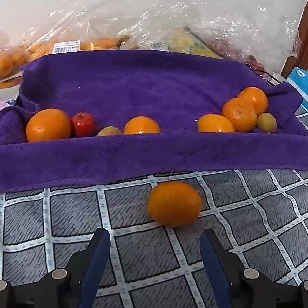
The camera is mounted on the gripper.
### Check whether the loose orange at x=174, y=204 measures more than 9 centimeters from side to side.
no

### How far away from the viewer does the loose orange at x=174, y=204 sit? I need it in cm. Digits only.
13.3

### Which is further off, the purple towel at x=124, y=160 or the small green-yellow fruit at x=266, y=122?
small green-yellow fruit

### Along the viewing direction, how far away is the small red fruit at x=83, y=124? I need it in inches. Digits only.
6.8

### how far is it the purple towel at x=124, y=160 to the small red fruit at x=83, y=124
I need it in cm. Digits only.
5.7

